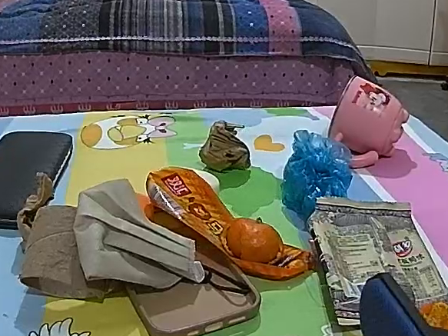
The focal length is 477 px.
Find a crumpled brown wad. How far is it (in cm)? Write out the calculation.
Position in the image: (225, 148)
Endpoints: (220, 120), (226, 172)
Apparent size = sqrt((226 - 220)**2 + (172 - 120)**2) = 52 px
Actual size ~ 4.9 cm
Depth = focal length * actual size / apparent size = 477 * 4.9 / 52 = 44.9 cm
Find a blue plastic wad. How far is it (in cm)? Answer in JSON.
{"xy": [314, 163], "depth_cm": 39.2}
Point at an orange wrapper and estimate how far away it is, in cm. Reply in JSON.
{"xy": [202, 220], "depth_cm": 35.3}
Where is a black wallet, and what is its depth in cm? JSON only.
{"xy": [13, 178], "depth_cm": 42.1}
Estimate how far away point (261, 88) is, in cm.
122.6
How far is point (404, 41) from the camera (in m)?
2.571
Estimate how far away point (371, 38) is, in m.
2.572
